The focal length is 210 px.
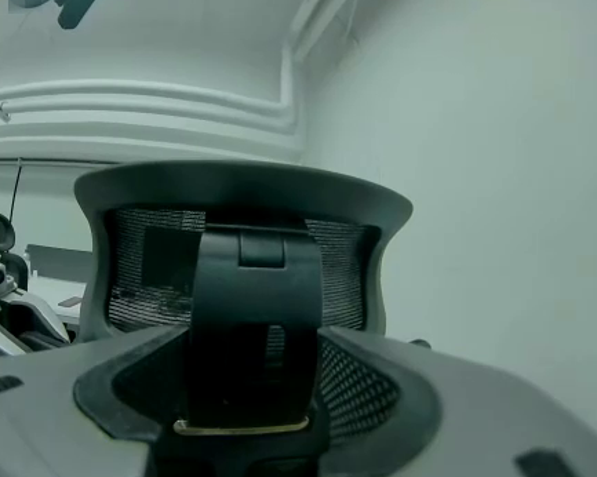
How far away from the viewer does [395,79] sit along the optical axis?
95.5cm

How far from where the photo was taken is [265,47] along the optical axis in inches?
59.54

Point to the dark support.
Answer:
(255, 334)

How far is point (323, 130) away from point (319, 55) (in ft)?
2.725

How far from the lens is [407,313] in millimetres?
918

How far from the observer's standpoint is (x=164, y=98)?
3.240ft

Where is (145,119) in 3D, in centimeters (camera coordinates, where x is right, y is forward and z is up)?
(-107.1, 110.6, 88.3)

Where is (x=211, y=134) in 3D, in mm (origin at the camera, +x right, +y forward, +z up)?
(-627, 1362, 794)

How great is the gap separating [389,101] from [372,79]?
23.8 cm

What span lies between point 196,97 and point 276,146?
774 mm

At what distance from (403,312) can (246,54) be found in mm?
2262

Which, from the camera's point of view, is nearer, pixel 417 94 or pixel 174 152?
pixel 417 94

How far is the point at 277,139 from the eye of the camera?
1625mm

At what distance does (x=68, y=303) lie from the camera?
594 mm

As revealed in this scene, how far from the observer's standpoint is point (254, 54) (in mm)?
1501

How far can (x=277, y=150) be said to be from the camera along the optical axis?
1.669 metres
